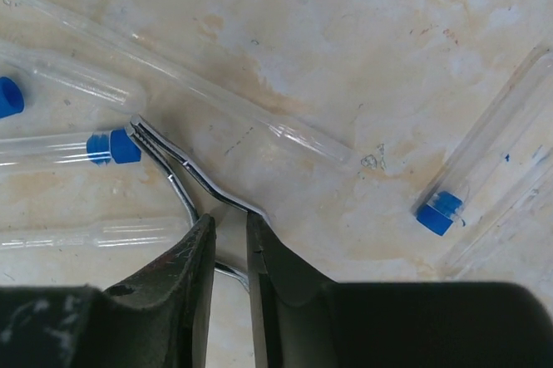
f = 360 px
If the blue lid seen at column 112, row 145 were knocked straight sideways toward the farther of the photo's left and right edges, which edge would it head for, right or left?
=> right
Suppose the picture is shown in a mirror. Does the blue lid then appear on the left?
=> no
